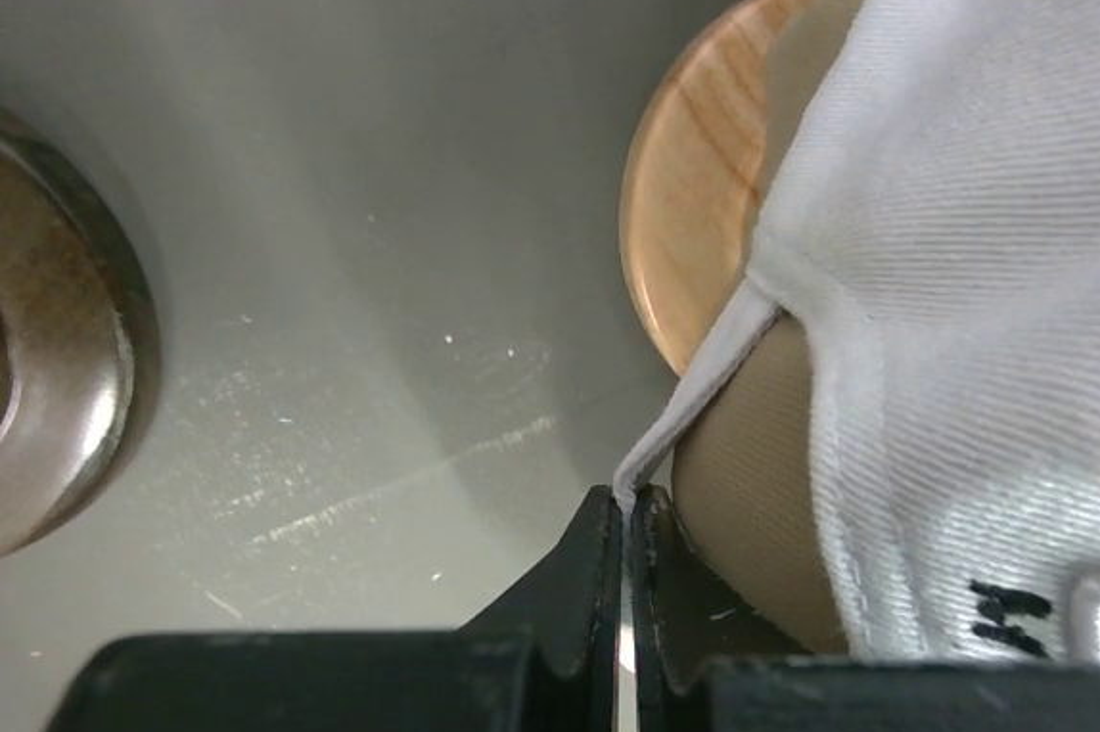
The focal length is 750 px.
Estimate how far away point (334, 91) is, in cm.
21.9
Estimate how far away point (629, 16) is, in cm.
22.6
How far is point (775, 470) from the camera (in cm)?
9.9
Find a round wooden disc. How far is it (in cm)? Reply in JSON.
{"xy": [692, 200], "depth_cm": 23.6}
